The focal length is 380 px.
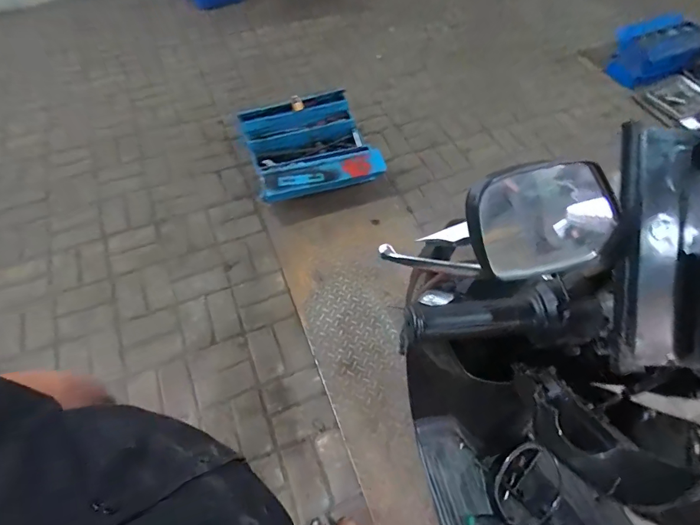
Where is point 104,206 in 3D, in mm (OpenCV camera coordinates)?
(-1096, -251, 1711)

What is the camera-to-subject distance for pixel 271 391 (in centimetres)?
134.7

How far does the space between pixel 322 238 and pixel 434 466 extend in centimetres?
102.7

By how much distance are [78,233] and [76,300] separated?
321 millimetres

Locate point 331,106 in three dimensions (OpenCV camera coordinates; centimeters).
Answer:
(-8.9, -77.0, 189.2)

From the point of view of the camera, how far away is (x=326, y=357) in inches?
56.07

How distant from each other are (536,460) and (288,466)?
0.718 m

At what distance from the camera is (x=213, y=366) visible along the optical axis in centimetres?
137.2

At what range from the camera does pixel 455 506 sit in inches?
35.87

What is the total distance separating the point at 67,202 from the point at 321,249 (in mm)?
1175

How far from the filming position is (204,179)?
1.860 m

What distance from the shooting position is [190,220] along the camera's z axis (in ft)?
5.619

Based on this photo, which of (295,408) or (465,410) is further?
(295,408)

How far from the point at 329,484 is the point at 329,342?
0.466m

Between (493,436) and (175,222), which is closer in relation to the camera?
(493,436)

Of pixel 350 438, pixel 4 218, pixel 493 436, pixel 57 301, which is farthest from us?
pixel 4 218

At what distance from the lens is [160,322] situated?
4.763ft

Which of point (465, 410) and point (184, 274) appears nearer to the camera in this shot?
point (465, 410)

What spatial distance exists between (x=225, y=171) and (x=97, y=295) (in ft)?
2.535

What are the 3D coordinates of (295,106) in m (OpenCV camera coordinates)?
(-0.261, -0.756, 1.857)

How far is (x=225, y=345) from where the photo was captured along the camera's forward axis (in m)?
1.419

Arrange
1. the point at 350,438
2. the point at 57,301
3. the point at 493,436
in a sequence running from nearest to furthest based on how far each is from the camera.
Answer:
1. the point at 493,436
2. the point at 350,438
3. the point at 57,301

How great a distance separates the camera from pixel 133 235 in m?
1.620
